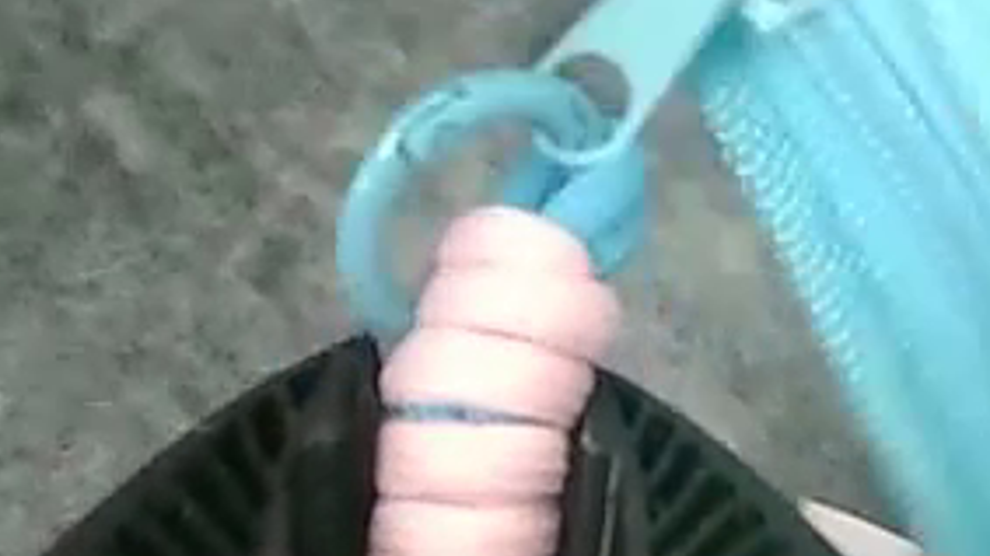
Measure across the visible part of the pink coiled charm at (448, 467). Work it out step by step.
True size ~ 1.5 cm
Edges: (380, 452), (560, 493)
Size in the image = sqrt((560 - 380)**2 + (493 - 452)**2) = 185 px
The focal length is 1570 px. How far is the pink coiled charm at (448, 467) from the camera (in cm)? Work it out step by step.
Depth = focal length * true size / size in the image = 1570 * 1.5 / 185 = 12.7 cm
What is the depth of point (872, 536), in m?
0.24
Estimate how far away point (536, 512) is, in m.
0.13
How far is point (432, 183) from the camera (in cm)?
23.8
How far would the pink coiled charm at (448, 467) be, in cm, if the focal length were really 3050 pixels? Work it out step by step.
Depth = focal length * true size / size in the image = 3050 * 1.5 / 185 = 24.7 cm
